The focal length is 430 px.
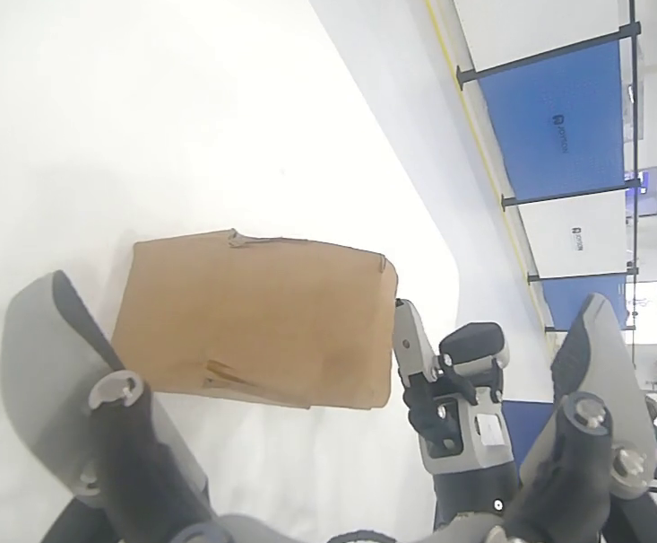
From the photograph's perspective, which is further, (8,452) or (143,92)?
(143,92)

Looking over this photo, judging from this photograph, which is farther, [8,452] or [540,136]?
[540,136]

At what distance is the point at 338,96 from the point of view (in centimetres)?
47.0

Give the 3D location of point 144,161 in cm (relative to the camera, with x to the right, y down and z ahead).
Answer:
(-11.2, -6.7, 27.0)

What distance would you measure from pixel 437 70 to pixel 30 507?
120.84 inches

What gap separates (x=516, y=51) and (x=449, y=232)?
1.380m

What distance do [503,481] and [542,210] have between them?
13.855ft

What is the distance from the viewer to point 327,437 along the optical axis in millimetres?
398

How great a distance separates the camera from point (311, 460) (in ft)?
1.231

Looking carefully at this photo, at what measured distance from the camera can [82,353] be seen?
90 mm

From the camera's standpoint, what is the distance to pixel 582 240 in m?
4.057

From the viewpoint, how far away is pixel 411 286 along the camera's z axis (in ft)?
1.930

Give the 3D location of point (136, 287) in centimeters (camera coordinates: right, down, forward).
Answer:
(-10.3, 0.9, 23.8)

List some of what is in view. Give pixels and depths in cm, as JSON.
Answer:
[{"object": "carton", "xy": [255, 334], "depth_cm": 20.0}]

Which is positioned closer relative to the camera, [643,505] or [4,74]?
[643,505]

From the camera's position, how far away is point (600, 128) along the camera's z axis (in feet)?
10.049

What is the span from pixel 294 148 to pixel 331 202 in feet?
0.228

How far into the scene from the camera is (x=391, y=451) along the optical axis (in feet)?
1.637
